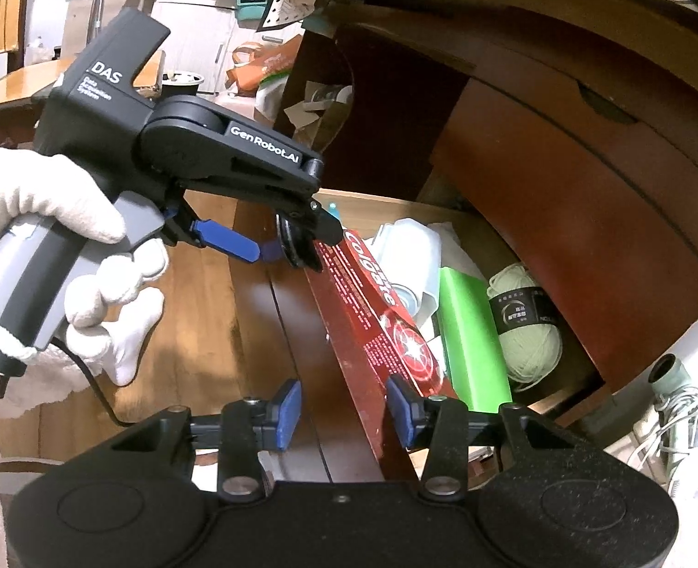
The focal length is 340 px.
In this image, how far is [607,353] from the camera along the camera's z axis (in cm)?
18.3

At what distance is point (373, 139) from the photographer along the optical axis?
0.961 meters

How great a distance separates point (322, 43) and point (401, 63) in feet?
1.079

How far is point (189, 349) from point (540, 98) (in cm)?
67.3

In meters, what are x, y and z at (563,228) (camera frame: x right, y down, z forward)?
(0.161, -0.044, 0.222)

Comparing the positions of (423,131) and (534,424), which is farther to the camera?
(423,131)

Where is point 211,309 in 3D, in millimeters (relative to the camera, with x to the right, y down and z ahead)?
(-295, 52, 698)

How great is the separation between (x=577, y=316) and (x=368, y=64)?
84.8 centimetres

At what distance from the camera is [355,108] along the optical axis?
874 mm

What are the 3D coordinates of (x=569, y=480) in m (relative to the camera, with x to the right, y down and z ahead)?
(0.042, 0.037, 0.048)

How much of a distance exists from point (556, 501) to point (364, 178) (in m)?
1.076

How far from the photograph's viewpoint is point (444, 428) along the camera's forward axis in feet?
0.259

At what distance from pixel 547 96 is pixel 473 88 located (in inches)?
3.71

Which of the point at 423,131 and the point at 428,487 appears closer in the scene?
the point at 428,487

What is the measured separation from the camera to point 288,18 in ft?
2.674

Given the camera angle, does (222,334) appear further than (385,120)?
No

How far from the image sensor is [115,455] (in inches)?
2.10

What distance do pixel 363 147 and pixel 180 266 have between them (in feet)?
2.009

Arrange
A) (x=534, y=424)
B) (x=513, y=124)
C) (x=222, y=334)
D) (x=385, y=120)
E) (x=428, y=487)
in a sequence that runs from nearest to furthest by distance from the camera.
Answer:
(x=428, y=487), (x=534, y=424), (x=513, y=124), (x=222, y=334), (x=385, y=120)

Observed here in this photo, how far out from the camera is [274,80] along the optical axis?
1060 millimetres

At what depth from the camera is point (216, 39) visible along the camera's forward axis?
1.092m

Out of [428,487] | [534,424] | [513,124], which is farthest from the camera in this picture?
[513,124]

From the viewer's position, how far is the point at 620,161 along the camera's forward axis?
6.69 inches
